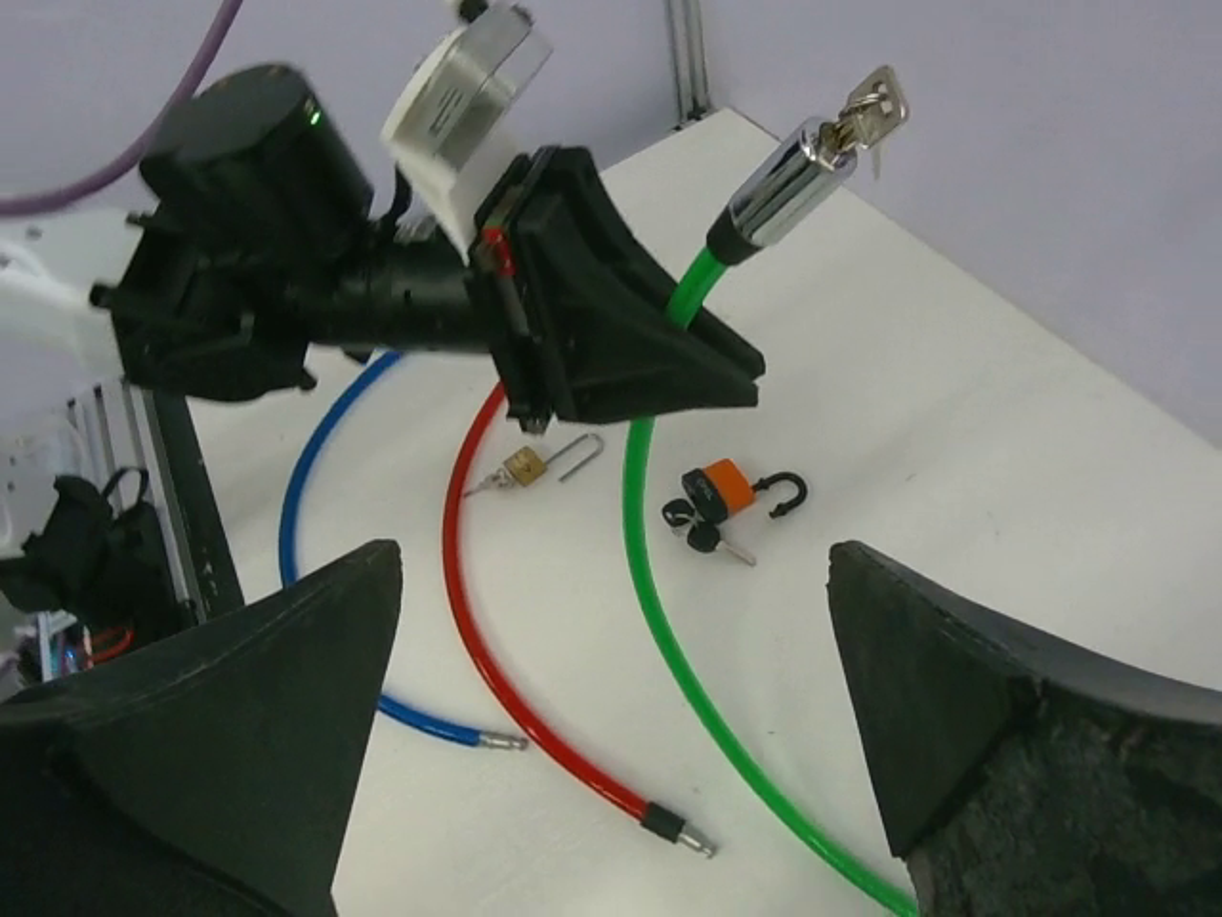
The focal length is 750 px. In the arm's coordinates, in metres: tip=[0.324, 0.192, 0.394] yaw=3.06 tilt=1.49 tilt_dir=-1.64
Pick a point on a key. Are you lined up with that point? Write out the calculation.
Key: pixel (707, 539)
Where the gripper would land if lowered straight down: (717, 852)
Offset right in the picture ~ 0.009 m
Offset up in the picture ~ 0.212 m
Picture right, in the arm's axes = (cos(yaw), sin(yaw)) = (cos(3.06), sin(3.06)) = (-0.997, 0.082)
Picture up, in the arm's axes = (-sin(yaw), cos(yaw)) = (-0.082, -0.997)
Move = offset right * picture right + offset up * picture up = 0.009 * (-0.997, 0.082) + 0.212 * (-0.082, -0.997) = (-0.026, -0.211) m
Target = tip + move = (0.324, 0.192) + (-0.026, -0.211) = (0.298, -0.019) m
Distance to move = sqrt((-0.026)**2 + (-0.211)**2) = 0.213 m
Lined up (within 0.02 m)? 0.213 >= 0.02, so no
